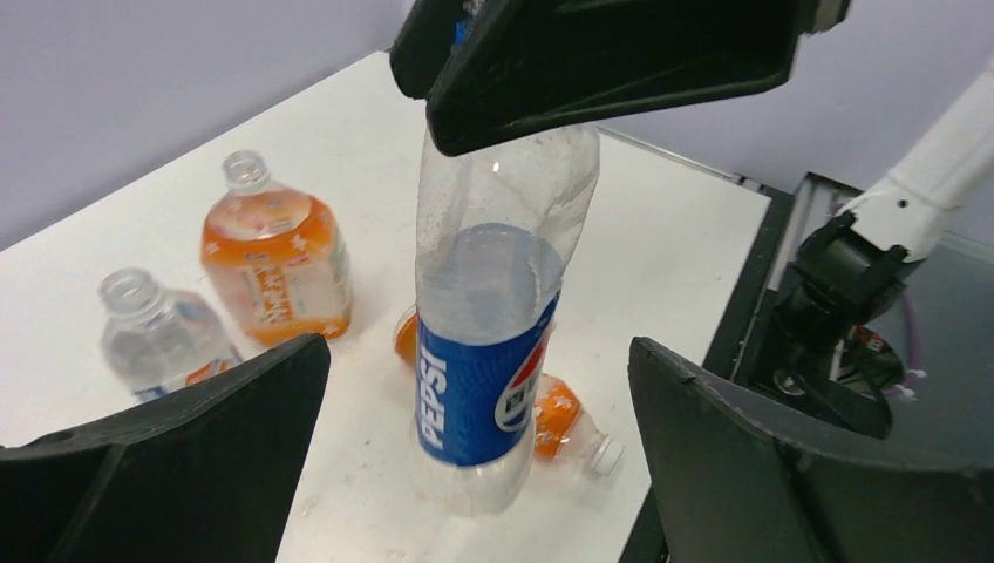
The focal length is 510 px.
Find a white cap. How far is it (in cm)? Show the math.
Location: (604, 455)
Edges: (596, 475), (614, 439)
Apparent size = √((614 − 596)² + (475 − 439)²) = 40 px
Real size ≈ 3.2 cm
Depth = focal length × real size / apparent size = 510 × 3.2 / 40 = 40.8 cm
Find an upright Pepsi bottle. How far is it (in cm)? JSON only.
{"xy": [487, 375], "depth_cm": 16.5}
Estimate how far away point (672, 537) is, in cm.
11.4
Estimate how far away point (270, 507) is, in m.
0.11
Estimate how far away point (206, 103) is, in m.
0.69
